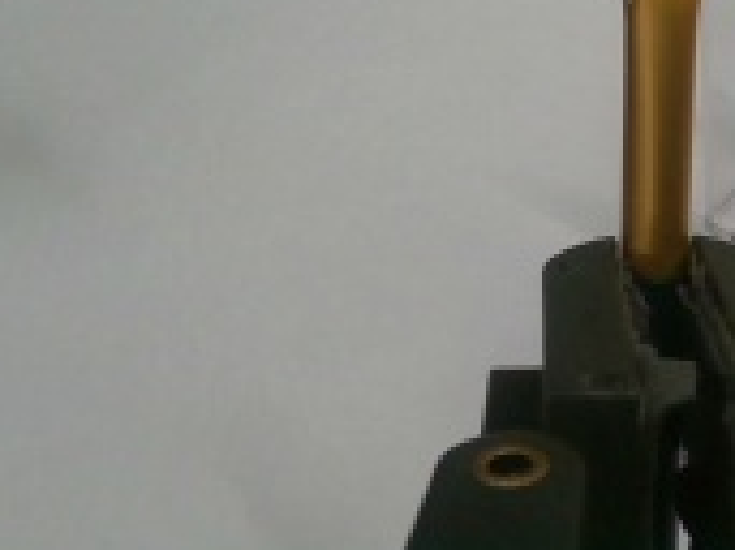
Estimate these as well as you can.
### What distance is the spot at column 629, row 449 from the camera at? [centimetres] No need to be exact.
~8 cm

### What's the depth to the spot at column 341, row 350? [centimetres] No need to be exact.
~30 cm

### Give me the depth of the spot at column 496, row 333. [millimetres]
~283 mm

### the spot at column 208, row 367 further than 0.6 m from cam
no

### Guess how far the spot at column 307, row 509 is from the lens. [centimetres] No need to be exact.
~26 cm

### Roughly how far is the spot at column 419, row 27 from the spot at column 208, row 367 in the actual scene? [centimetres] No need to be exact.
~18 cm

